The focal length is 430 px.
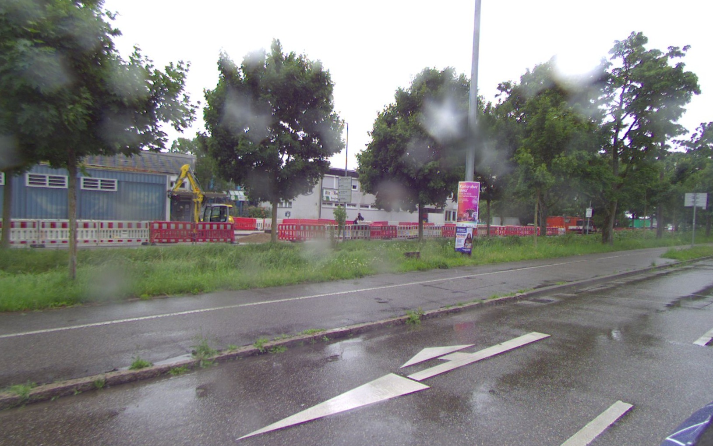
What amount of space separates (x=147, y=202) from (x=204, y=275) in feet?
79.5

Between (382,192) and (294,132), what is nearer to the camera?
(294,132)

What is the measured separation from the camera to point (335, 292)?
844 centimetres

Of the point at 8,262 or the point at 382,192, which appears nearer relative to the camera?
the point at 8,262

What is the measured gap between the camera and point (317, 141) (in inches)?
759

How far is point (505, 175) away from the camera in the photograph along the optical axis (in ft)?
111

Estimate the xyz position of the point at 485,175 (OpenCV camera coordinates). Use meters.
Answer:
(9.31, -3.31, 32.32)

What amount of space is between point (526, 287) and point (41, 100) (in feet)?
32.9

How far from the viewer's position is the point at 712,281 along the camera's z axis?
12955mm

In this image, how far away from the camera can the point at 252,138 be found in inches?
696

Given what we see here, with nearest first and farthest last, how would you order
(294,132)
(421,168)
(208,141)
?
(208,141) → (294,132) → (421,168)

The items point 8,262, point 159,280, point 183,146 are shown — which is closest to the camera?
point 159,280

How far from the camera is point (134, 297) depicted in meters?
7.31

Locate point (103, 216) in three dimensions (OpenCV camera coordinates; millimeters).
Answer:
(-16880, -441, 27980)

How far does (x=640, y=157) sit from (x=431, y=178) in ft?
49.9

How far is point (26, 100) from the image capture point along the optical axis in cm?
646

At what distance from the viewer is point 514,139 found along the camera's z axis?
33.6m

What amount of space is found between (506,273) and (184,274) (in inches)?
339

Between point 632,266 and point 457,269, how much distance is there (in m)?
7.36

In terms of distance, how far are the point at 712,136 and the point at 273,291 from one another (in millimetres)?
75773

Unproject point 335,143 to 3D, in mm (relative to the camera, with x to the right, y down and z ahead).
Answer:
(-956, -3429, 19436)

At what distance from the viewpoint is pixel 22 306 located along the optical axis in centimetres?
623

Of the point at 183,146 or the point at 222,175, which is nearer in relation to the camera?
the point at 222,175
